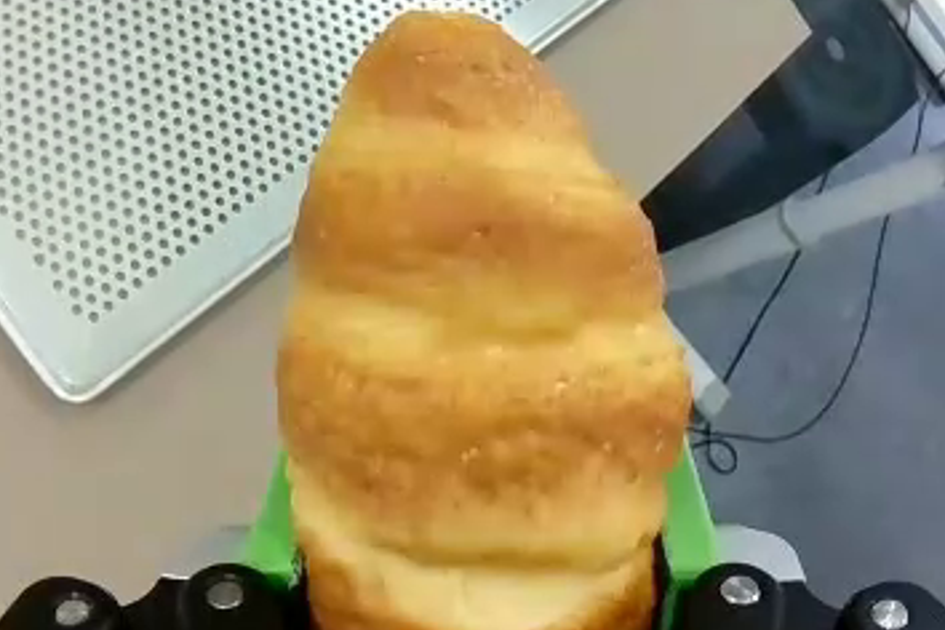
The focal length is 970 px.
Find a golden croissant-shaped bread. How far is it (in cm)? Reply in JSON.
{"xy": [484, 380], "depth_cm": 10.0}
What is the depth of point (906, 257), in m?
1.75
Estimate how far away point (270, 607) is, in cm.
9.7
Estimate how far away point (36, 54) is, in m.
0.41
